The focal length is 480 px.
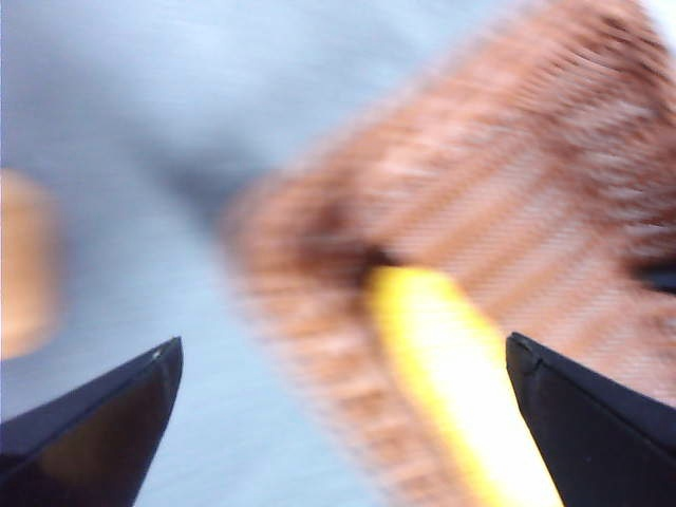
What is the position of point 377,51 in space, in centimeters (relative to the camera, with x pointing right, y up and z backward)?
(2.3, 14.6, -34.7)

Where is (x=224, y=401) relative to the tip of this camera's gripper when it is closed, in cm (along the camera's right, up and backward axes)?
(-7.2, -6.1, -15.3)

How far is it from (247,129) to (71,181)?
4.16 inches

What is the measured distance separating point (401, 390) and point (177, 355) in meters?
0.151

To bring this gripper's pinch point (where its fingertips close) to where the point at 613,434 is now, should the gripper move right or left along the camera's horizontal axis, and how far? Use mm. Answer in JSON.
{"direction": "right", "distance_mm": 49}

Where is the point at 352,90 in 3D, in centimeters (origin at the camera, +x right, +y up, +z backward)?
(0.4, 11.4, -33.4)

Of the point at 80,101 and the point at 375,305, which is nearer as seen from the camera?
the point at 375,305

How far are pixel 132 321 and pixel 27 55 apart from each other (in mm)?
163

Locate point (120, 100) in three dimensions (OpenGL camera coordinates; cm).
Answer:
(-13.3, 9.1, -28.6)

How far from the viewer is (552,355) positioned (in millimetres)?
115

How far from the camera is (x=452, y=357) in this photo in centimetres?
22.4

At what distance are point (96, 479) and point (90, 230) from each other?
213 mm

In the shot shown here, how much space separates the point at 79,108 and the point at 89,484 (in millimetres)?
252

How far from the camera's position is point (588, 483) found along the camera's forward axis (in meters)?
0.096

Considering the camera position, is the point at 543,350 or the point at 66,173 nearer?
the point at 543,350

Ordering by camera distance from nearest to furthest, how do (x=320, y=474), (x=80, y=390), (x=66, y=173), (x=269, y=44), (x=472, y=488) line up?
1. (x=80, y=390)
2. (x=472, y=488)
3. (x=66, y=173)
4. (x=320, y=474)
5. (x=269, y=44)

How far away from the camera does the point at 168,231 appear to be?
0.935 feet

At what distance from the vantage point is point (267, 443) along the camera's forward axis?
290 millimetres

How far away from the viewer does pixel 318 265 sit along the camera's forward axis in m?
0.248

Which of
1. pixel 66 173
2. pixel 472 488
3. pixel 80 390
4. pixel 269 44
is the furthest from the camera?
pixel 269 44

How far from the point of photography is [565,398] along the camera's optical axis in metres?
0.102

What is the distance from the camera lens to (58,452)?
0.080 metres

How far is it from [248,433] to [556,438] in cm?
21.9

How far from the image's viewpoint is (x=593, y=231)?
30.0 centimetres

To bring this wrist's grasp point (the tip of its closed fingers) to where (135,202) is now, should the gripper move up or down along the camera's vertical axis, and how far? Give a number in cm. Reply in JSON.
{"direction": "up", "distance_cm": 5.7}

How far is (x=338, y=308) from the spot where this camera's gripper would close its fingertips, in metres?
0.116

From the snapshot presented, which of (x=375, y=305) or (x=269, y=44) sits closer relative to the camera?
(x=375, y=305)
